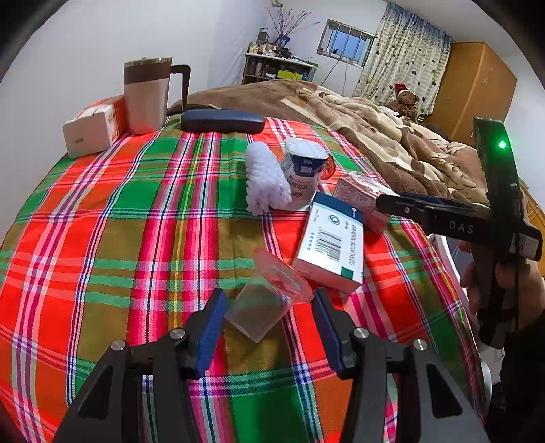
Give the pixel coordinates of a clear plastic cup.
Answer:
(265,300)

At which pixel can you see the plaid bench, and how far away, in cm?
(102, 238), 14.0 cm

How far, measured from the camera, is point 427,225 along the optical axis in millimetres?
119

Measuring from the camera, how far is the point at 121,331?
0.336ft

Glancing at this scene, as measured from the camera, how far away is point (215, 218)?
0.18 metres

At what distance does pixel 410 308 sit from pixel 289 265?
0.13 m

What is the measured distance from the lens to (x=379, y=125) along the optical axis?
843 millimetres

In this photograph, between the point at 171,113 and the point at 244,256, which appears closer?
the point at 244,256

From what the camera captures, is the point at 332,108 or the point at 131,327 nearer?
the point at 131,327

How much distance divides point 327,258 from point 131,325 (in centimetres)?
14.9

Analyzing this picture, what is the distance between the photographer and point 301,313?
0.14m

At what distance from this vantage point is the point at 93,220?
14.8 centimetres

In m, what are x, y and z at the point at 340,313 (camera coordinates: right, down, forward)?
(0.033, 0.035, 0.091)

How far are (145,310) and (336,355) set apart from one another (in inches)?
4.74

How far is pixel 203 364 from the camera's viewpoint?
7.0 centimetres

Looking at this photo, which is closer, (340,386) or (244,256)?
(340,386)

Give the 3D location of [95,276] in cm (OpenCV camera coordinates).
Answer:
(-13.6, 2.9, 11.9)

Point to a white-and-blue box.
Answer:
(332, 245)

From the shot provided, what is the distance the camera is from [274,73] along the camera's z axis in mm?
1758

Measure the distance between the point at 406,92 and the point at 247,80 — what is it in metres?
1.85
